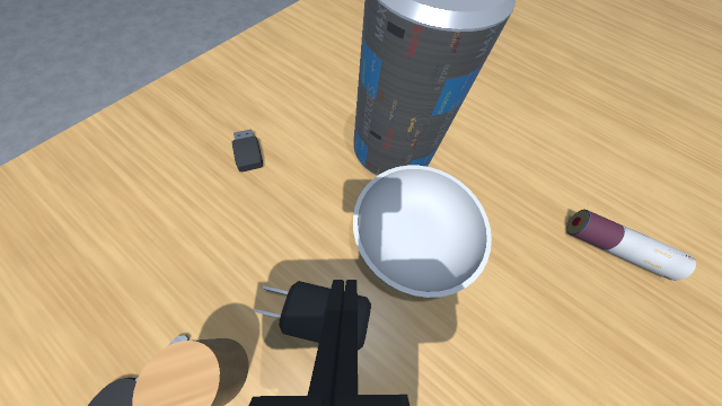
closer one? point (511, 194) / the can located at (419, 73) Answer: can located at (419, 73)
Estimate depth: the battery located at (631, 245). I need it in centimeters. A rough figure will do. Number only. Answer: 18
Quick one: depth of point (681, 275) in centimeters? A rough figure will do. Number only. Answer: 18
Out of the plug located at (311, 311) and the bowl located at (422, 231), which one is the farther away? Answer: bowl
